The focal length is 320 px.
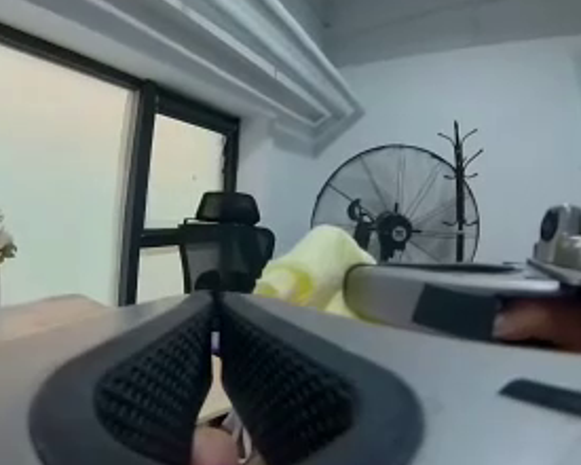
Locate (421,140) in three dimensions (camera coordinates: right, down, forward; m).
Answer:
(1.205, -0.769, 2.796)

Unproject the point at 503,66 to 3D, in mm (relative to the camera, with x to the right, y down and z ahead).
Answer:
(1977, -1308, 2433)

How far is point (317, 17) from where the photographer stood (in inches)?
115.77

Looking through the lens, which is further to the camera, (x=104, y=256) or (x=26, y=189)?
(x=104, y=256)

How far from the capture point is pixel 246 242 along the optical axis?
175.3 cm

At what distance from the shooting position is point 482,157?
2.59 metres

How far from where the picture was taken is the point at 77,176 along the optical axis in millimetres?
1319

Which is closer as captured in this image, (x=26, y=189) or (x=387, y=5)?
(x=26, y=189)

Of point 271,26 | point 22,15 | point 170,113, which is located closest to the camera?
point 22,15

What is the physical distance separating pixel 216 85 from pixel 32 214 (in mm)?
1235

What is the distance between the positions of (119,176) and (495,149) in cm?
287.9

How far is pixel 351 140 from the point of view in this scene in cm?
305.6

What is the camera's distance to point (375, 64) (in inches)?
114.08

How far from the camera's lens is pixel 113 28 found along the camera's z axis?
100.0 centimetres

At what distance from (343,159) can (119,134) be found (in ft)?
7.13

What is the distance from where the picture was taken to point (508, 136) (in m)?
2.49

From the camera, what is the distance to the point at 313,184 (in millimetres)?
3226

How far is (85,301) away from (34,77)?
102.6 cm

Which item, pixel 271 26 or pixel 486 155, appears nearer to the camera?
pixel 271 26

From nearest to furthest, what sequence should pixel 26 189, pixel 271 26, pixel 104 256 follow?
pixel 26 189 < pixel 271 26 < pixel 104 256

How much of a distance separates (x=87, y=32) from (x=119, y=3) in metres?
0.23

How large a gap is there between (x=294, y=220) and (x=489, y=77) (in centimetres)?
217.7

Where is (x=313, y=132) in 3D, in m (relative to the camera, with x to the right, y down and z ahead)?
(0.263, -1.010, 3.194)
